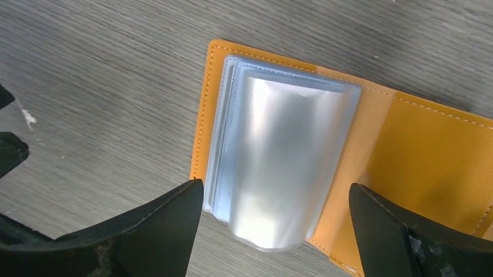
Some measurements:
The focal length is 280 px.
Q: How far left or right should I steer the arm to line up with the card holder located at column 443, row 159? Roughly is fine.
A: 3 inches to the right
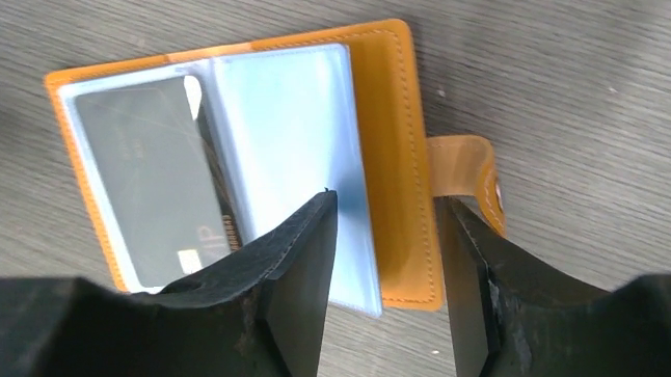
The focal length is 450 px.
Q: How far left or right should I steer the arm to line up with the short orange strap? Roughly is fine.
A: 1 inch to the right
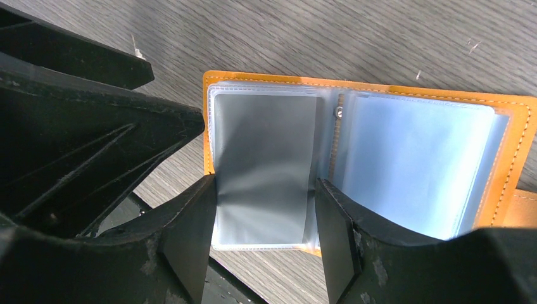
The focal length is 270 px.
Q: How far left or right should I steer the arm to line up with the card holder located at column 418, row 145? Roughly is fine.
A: 3 inches to the right
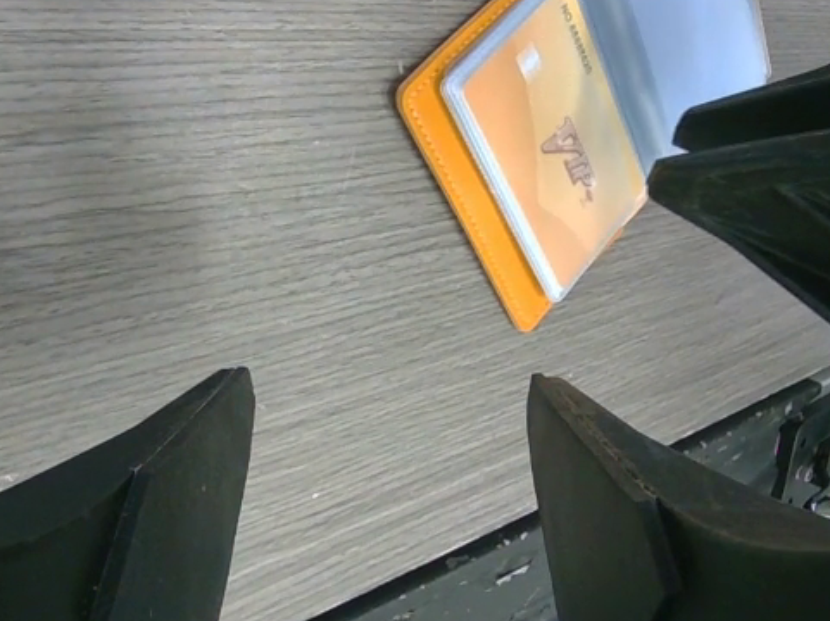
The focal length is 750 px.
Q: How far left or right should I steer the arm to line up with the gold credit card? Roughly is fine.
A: 2 inches to the right
